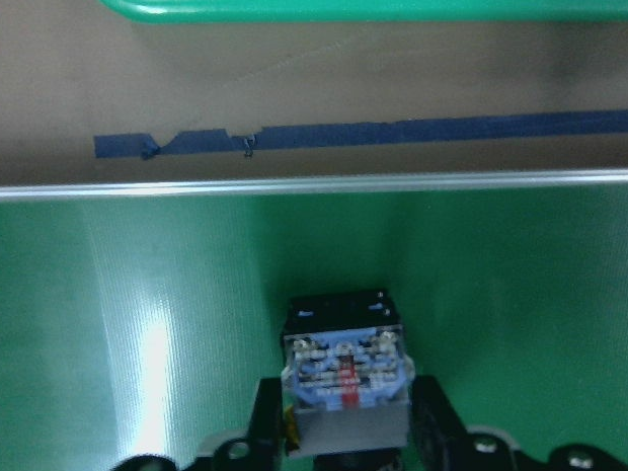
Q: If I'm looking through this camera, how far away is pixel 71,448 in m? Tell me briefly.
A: Approximately 0.167 m.
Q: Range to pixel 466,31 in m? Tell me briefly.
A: Depth: 0.197 m.
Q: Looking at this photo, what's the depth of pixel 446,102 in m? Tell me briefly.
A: Roughly 0.205 m from the viewpoint.
